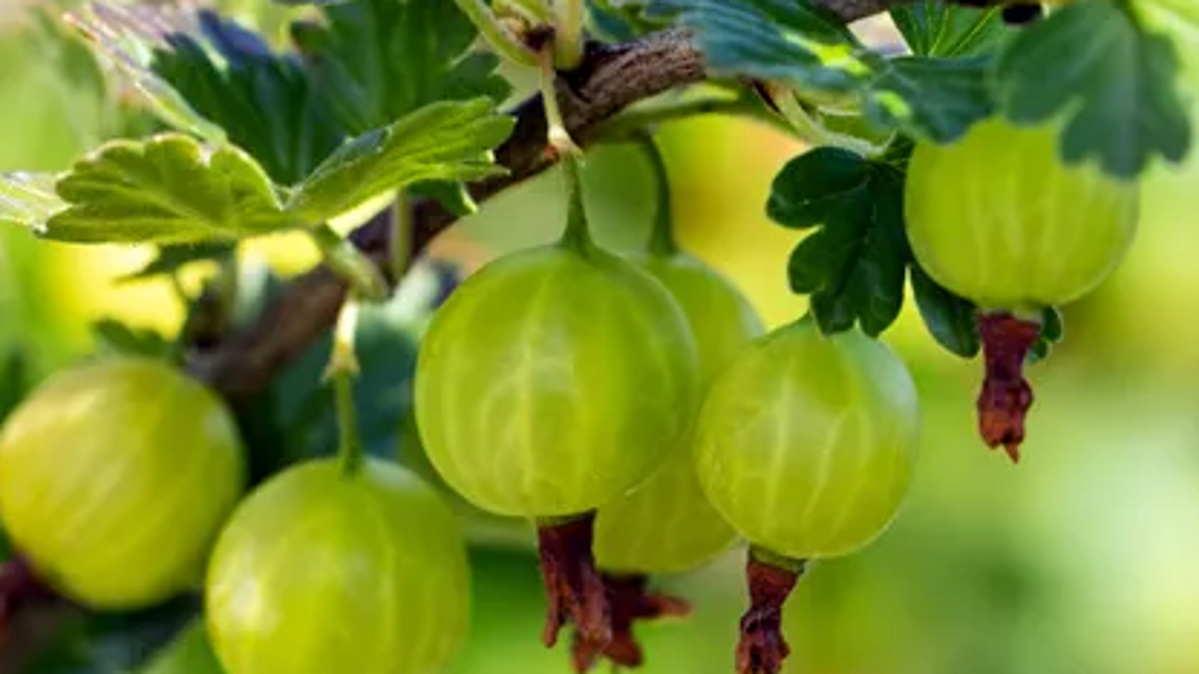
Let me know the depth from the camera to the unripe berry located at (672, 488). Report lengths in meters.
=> The unripe berry located at (672, 488) sits about 0.194 m away.
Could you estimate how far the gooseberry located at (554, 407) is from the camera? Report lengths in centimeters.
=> Roughly 17.9 cm from the viewpoint.
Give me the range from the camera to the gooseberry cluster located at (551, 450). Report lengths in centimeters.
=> Approximately 17.9 cm.
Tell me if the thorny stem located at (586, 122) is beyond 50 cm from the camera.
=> No
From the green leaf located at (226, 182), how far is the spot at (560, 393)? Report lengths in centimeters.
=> 1.9 cm
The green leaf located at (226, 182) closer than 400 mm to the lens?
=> Yes
